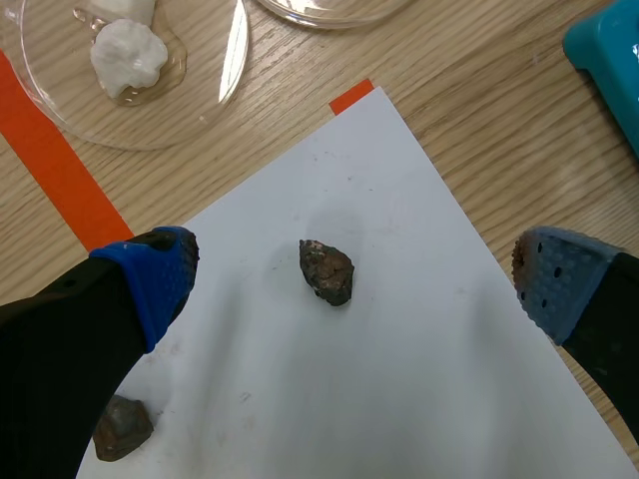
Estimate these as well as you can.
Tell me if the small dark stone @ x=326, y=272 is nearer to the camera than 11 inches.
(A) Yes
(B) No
A
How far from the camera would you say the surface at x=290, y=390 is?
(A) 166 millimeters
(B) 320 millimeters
A
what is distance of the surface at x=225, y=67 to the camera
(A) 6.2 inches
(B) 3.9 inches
A
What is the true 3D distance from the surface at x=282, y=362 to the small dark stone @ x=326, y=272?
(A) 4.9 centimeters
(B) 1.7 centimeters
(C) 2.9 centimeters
A
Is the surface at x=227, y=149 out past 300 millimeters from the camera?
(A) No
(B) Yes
A
